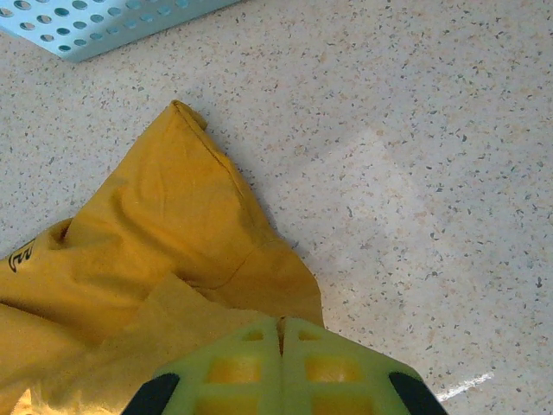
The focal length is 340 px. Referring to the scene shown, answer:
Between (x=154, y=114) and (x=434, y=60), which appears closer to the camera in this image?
(x=434, y=60)

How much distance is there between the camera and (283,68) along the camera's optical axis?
24.7 centimetres

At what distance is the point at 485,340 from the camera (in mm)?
204

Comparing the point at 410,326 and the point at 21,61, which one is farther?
the point at 21,61

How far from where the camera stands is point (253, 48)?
0.254 metres

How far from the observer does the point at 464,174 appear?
214 millimetres

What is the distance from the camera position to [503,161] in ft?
0.688

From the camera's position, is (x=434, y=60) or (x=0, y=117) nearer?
(x=434, y=60)

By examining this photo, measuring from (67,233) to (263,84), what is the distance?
0.189 metres

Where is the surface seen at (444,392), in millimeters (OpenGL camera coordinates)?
(103, -112, -207)

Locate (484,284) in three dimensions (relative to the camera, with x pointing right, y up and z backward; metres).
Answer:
(0.127, -0.045, -0.206)

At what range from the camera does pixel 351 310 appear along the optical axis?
22.3 centimetres

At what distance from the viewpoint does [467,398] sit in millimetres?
204

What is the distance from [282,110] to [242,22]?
0.261ft

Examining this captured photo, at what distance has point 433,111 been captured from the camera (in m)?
0.221

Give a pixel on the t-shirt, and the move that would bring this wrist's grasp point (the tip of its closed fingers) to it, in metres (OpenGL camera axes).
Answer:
(165, 217), offset (-0.082, 0.030, -0.149)

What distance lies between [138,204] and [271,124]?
113mm

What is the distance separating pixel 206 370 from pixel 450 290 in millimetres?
190
